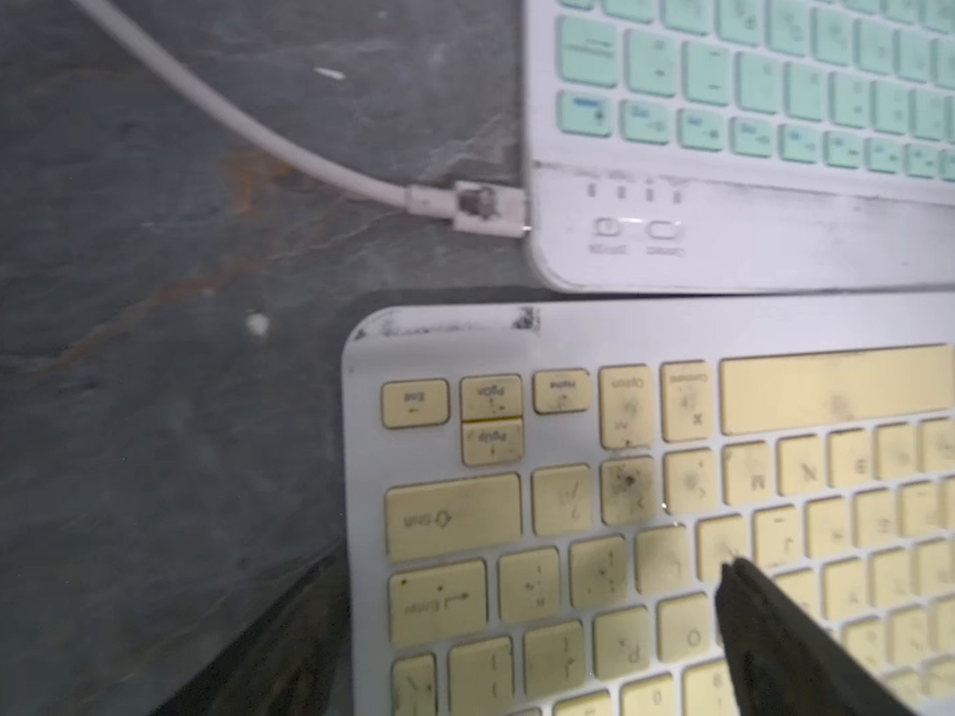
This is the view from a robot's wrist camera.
**Relative to the gripper, how far over to the left or right is the wireless keyboard at (864, 441) in centimetres?**
right 9.7 centimeters

**How should the jaws travel relative to themselves to get to the green keyboard at (909, 47) in centimetres?**
right 11.9 centimeters, up 9.6 centimeters, forward 10.2 centimeters

**Would a 2 centimeters advance of the TCP along its approach vector fall short of the wireless keyboard at (864, 441)? (yes/no)**
yes

